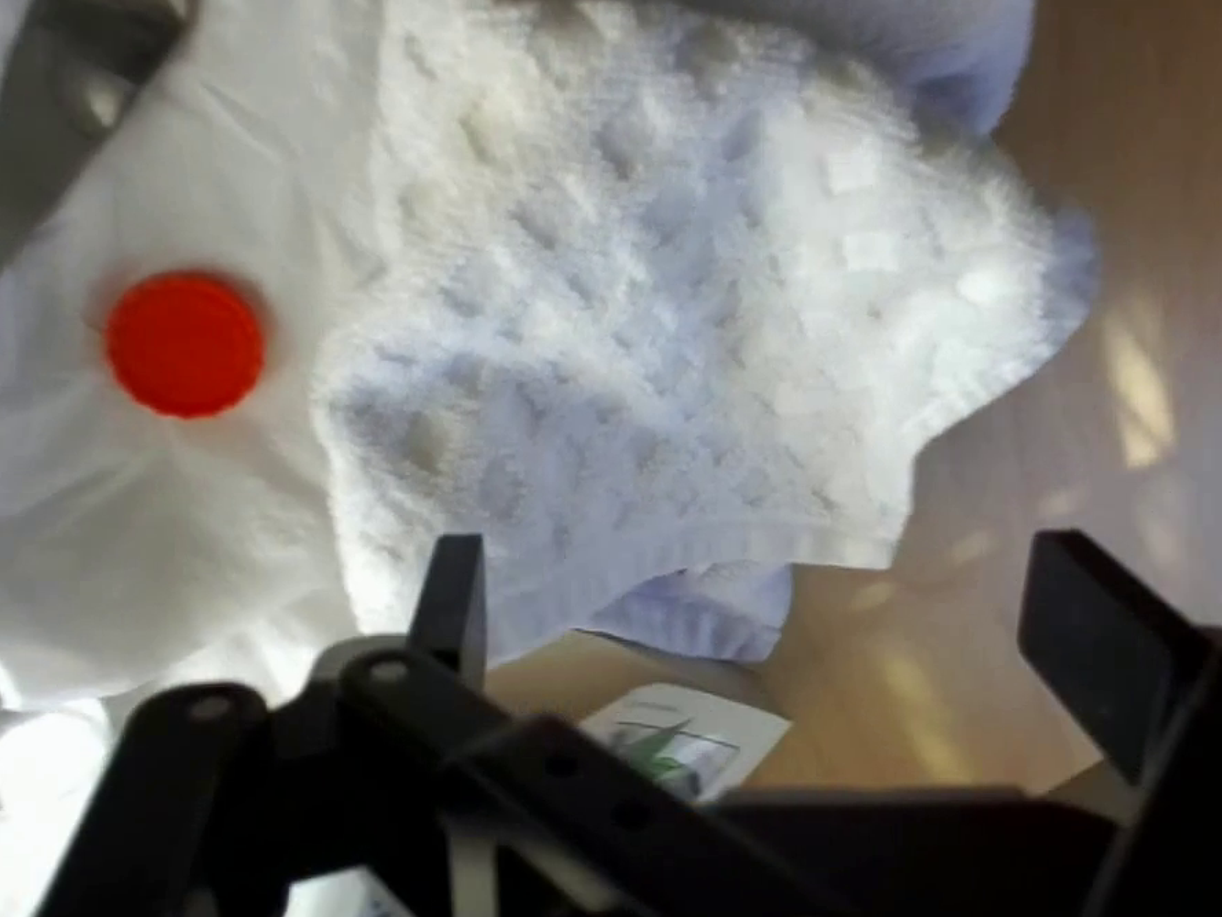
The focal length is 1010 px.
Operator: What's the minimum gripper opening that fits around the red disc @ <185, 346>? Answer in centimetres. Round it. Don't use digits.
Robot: Three centimetres
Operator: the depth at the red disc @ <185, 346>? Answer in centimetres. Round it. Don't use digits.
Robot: Twenty-three centimetres
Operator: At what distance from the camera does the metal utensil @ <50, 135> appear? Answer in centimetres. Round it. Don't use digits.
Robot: Twenty centimetres
